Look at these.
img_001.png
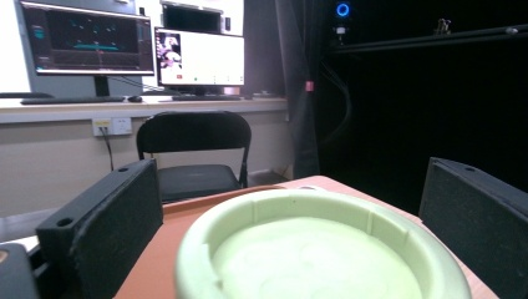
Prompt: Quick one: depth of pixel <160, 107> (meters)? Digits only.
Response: 1.45

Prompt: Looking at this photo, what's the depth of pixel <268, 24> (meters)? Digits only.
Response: 1.91

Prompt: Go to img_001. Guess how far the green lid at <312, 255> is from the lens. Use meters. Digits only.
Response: 0.09

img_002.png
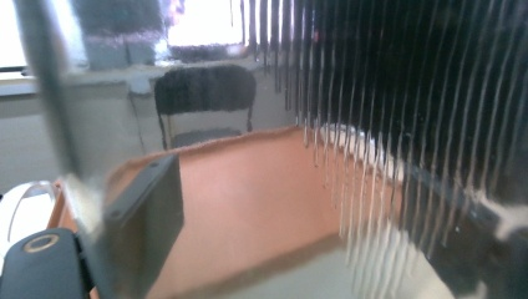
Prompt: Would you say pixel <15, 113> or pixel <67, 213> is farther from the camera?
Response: pixel <15, 113>

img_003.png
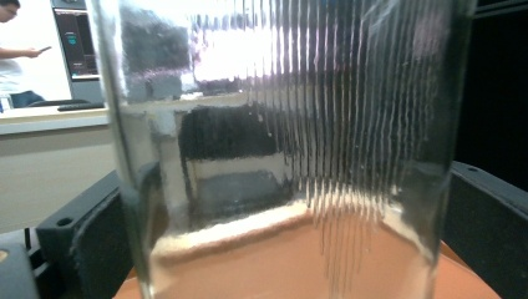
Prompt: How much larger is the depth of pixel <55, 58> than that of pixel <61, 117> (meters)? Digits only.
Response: 2.15

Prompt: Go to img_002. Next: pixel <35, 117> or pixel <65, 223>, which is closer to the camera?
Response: pixel <65, 223>

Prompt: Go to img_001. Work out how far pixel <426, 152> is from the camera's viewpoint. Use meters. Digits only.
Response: 1.17

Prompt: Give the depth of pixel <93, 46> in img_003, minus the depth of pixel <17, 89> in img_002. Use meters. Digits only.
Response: 0.31

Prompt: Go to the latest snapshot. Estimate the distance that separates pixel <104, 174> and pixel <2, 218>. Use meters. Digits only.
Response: 0.41

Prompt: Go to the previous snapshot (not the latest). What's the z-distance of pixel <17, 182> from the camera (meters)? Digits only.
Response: 1.20

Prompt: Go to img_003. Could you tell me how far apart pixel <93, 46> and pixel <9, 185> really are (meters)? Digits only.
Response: 0.78

